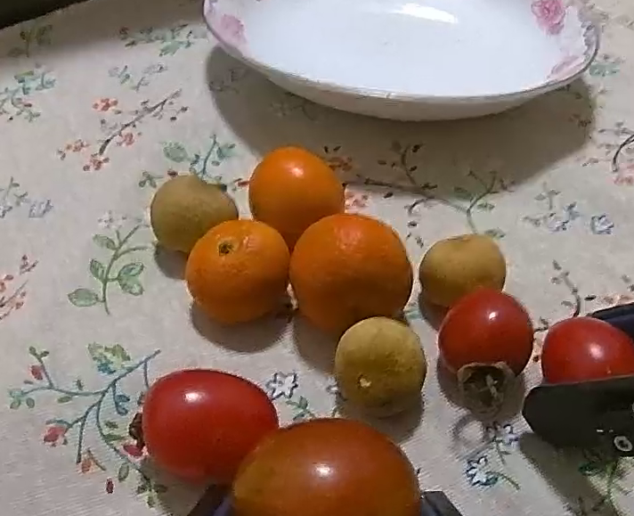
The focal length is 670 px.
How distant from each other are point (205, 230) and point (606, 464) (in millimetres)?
144

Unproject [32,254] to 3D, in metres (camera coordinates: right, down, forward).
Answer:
(-0.104, -0.004, 0.229)

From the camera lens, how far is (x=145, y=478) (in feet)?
0.562

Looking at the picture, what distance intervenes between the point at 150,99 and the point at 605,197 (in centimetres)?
20.3

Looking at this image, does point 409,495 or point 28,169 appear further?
point 28,169

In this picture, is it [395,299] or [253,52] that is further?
[253,52]

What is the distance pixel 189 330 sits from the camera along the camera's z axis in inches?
8.04

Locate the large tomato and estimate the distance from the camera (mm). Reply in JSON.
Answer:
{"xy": [327, 508], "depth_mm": 127}

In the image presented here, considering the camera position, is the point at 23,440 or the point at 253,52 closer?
the point at 23,440

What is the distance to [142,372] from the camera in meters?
0.190

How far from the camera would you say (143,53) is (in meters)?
0.327

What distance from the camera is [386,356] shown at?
0.573 ft

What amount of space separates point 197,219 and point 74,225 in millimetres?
57

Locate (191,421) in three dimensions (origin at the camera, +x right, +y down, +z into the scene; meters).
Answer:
(-0.031, 0.039, 0.157)

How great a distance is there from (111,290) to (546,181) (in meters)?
0.170

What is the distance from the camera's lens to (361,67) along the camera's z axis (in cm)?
30.4

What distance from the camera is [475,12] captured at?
1.103ft

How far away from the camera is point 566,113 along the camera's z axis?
291 millimetres
